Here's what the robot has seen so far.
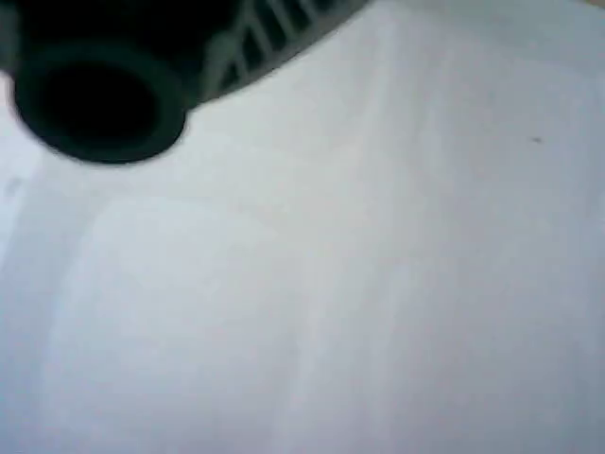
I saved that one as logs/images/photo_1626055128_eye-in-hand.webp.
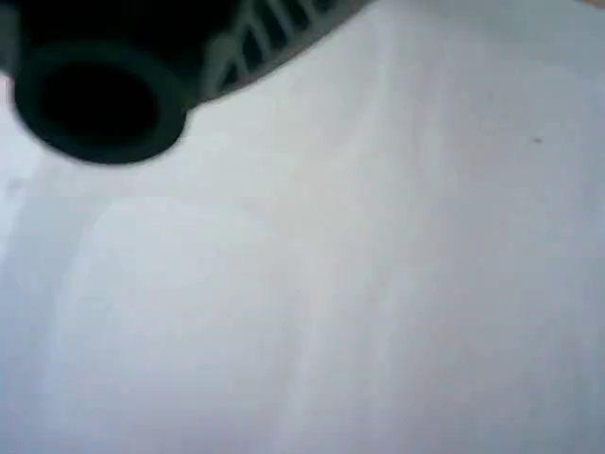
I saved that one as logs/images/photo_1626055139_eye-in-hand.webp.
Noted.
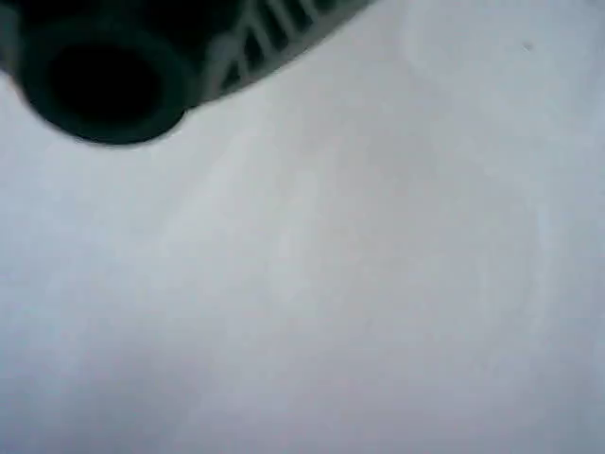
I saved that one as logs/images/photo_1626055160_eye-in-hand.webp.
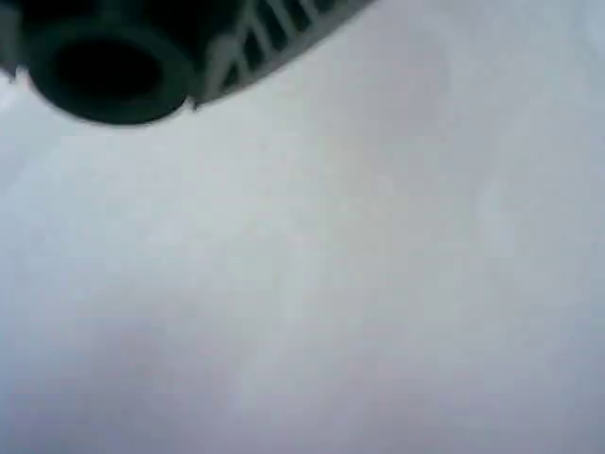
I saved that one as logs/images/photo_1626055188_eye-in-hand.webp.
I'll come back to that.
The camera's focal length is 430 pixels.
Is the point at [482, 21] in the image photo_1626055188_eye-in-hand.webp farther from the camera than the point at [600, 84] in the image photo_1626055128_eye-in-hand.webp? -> No.
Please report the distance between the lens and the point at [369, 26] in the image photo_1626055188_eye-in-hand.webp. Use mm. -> 159
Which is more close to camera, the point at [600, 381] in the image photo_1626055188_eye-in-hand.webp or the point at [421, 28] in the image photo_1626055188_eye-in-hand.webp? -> point at [421, 28] in the image photo_1626055188_eye-in-hand.webp
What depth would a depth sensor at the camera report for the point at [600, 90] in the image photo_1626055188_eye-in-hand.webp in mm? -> 166
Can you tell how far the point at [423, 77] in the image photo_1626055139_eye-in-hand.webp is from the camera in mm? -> 204
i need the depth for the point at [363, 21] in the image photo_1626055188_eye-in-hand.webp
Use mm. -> 158
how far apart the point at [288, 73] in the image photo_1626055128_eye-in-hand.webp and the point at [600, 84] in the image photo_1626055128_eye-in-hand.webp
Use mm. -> 147
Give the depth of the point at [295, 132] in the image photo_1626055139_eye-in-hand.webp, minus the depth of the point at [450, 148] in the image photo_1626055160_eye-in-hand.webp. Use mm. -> 30
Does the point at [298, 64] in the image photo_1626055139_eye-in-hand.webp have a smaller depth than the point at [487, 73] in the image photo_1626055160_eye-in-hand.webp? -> No.
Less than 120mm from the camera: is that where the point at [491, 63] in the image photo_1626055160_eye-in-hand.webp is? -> No.
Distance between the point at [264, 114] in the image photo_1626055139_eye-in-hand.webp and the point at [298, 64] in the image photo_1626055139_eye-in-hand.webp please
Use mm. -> 28
